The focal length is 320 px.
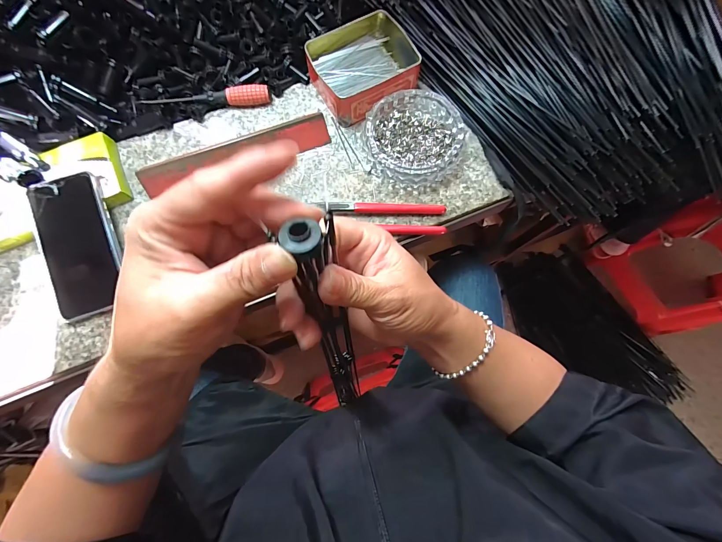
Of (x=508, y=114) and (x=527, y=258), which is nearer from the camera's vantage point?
(x=508, y=114)

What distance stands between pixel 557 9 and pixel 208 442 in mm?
731

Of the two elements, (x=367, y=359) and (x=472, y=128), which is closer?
(x=472, y=128)

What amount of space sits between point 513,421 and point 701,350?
4.486 ft

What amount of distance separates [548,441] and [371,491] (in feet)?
0.475

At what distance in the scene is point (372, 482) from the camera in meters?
0.255

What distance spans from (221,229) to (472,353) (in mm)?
192

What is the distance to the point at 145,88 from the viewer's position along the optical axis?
430 millimetres

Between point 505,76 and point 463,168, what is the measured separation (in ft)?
0.419

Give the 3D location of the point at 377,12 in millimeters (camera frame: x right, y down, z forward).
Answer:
(21, -330, 403)

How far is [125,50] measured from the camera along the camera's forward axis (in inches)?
16.26

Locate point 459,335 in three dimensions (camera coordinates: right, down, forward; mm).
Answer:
(71, 46, 226)

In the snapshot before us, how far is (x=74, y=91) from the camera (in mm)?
392

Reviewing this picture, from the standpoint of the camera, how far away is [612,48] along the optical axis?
37.5 cm

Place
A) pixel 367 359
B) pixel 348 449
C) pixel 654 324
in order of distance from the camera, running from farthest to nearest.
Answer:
pixel 654 324
pixel 367 359
pixel 348 449

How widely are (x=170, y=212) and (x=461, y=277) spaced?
444mm

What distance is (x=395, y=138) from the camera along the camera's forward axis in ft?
1.292

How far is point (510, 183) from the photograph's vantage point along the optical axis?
0.384m

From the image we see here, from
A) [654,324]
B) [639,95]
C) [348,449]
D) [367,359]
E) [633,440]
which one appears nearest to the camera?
[633,440]

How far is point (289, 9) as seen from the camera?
433 mm

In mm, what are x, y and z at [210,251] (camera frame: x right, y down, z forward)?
(-78, -10, 163)

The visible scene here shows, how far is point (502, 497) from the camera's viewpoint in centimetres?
20.0
